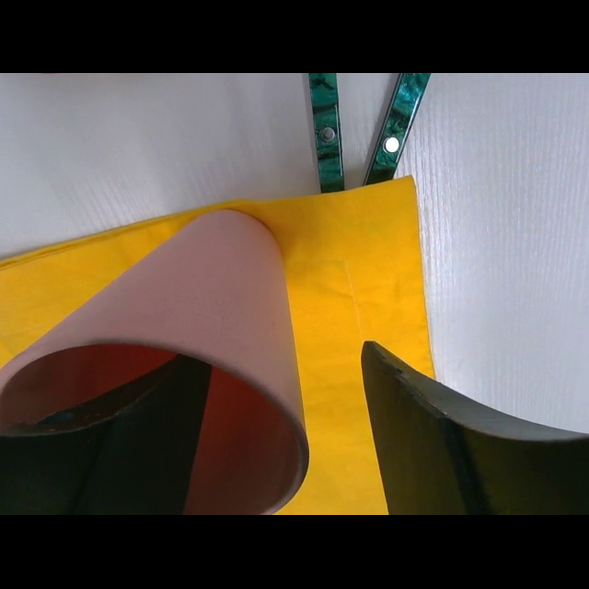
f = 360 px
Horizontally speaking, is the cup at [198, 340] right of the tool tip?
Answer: nope
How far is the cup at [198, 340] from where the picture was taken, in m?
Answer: 0.080 metres
